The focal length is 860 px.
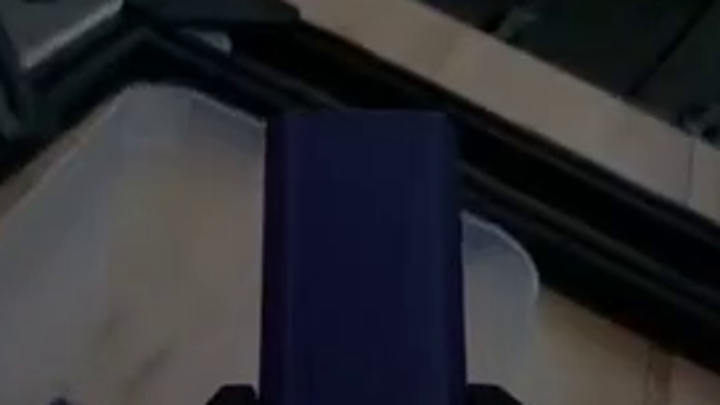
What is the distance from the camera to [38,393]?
0.22 metres

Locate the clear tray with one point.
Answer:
[93, 252]

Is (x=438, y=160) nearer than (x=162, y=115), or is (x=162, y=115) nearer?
(x=438, y=160)

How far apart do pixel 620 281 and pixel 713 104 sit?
2216mm

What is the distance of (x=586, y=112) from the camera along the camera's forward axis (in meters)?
0.45

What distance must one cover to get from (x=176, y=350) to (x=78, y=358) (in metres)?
0.03

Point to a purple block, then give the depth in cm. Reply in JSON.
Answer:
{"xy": [356, 329], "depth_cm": 9.3}

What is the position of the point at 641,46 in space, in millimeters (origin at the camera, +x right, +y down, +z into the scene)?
(806, -444, 2605)

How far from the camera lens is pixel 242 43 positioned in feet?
1.23

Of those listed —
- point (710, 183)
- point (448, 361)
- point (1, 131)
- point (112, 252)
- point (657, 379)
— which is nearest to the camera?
point (448, 361)

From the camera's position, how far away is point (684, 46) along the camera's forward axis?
264.3 cm

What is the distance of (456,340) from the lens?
94mm

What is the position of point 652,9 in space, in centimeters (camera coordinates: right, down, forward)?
(89.8, -59.2, 281.0)

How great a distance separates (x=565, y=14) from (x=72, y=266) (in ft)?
8.27

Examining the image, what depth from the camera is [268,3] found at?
1.268 ft

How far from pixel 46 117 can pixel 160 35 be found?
8.0 centimetres

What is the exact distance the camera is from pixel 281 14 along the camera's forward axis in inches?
15.11

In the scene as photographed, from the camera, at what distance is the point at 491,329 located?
23.5 centimetres

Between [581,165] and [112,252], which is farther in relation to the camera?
[581,165]
